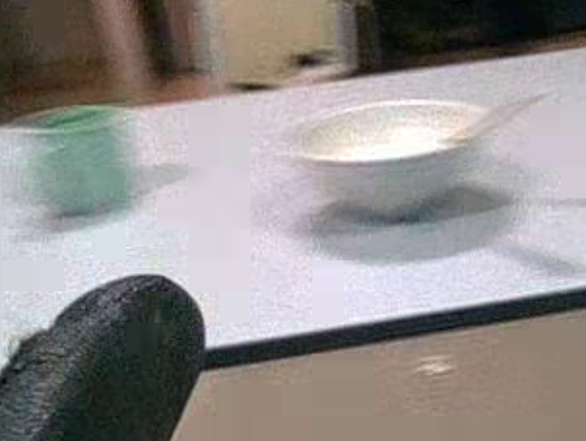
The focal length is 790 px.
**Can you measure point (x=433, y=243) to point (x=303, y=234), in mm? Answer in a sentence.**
The Euclidean distance from point (x=433, y=243) to point (x=303, y=234) measures 95 mm.

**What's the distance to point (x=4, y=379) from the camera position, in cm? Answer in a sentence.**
The distance from the camera to point (x=4, y=379) is 7.7 cm.

